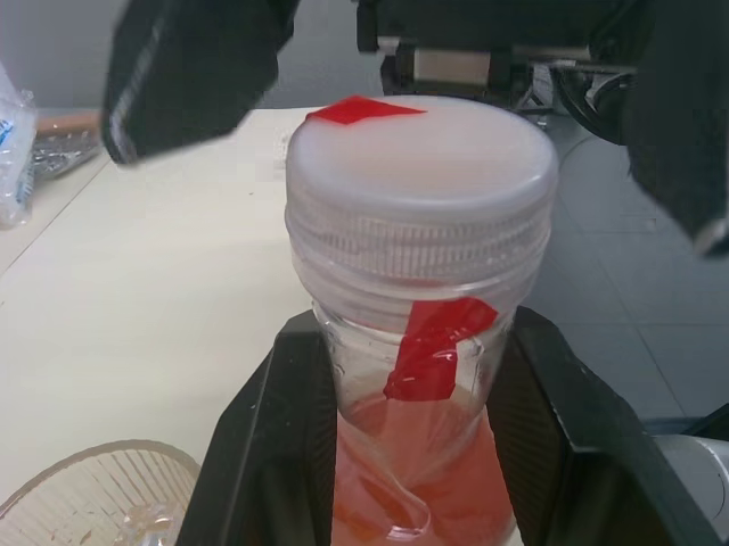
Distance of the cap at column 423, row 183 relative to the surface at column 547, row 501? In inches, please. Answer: 1.8 inches
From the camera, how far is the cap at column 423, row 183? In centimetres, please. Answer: 5.5 centimetres
